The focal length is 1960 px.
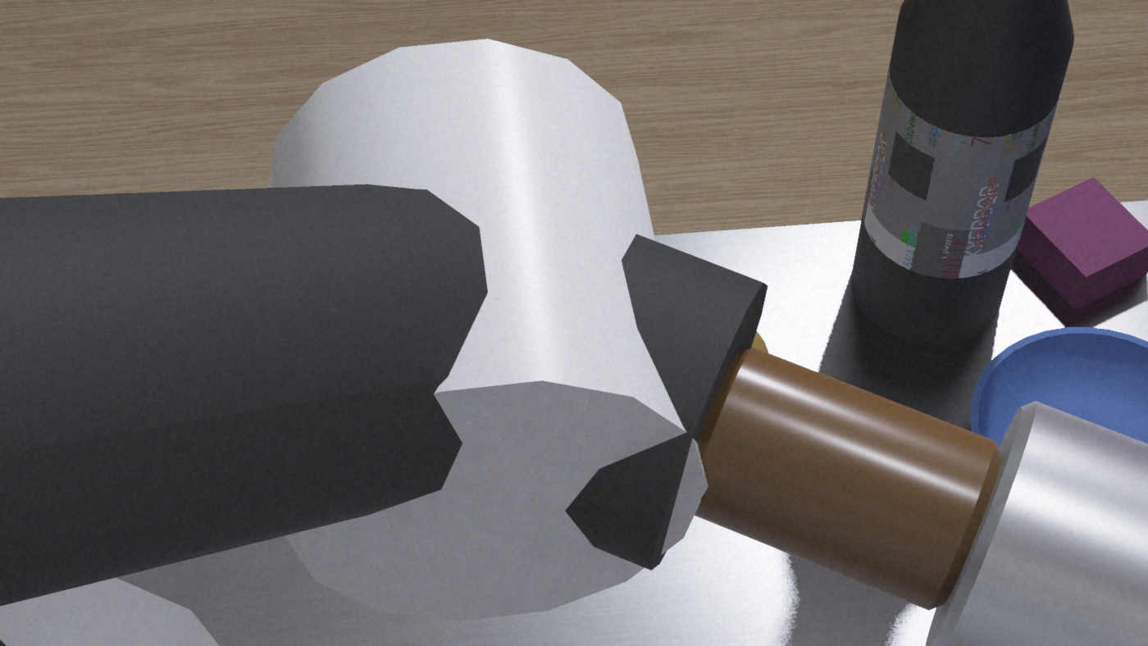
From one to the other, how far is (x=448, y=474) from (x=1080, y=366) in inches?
13.36

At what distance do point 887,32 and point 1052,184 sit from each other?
24.0 centimetres

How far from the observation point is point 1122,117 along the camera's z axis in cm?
184.3

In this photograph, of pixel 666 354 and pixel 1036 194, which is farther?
pixel 1036 194

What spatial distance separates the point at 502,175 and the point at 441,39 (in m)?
1.423

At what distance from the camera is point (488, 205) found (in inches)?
19.60

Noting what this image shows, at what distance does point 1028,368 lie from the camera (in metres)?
0.739

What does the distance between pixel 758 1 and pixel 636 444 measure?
150.2 cm

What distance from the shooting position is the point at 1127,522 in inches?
18.83

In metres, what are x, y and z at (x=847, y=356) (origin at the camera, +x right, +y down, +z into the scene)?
(0.106, 0.013, 0.757)

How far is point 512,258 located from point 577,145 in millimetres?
52

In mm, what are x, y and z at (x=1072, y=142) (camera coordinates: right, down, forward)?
(464, -168, 1823)

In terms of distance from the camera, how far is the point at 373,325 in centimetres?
44.4

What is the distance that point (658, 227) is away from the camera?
175.3 centimetres

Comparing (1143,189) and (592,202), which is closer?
(592,202)

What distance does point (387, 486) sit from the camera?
0.468 metres

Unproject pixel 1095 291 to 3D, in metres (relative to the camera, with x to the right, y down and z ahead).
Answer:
(0.205, -0.012, 0.770)

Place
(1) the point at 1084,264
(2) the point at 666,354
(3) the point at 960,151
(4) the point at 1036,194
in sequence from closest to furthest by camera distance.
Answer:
(2) the point at 666,354
(3) the point at 960,151
(1) the point at 1084,264
(4) the point at 1036,194

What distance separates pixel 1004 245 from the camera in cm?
72.5

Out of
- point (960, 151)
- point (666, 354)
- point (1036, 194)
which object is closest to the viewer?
point (666, 354)

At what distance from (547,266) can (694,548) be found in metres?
0.239

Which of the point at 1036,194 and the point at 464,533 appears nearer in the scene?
the point at 464,533

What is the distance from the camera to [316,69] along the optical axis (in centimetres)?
187.6
